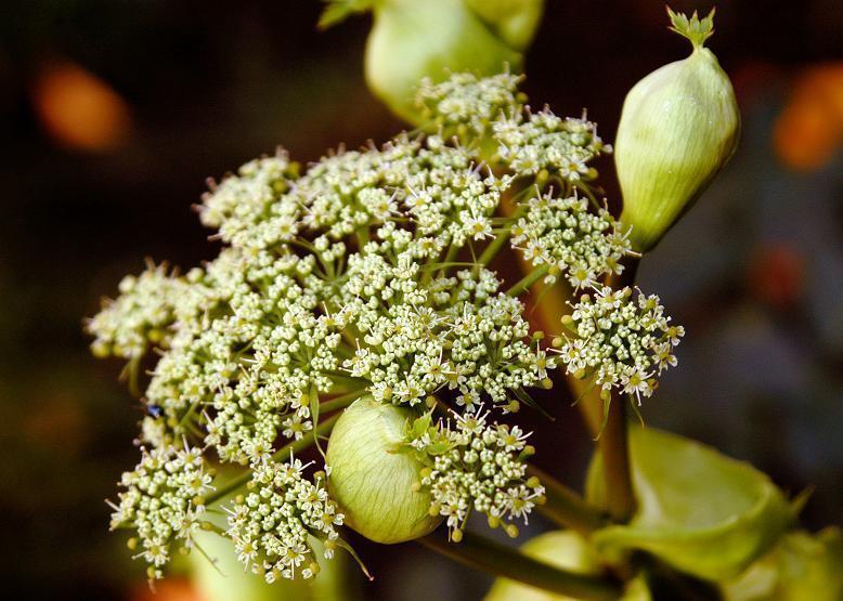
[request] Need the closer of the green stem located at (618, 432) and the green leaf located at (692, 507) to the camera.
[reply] the green stem
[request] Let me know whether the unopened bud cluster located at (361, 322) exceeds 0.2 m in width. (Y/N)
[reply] N
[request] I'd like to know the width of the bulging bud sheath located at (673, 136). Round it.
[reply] 0.02 m
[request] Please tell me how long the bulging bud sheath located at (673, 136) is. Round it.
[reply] 0.05 m
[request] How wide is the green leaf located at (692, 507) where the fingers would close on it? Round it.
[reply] 0.03 m
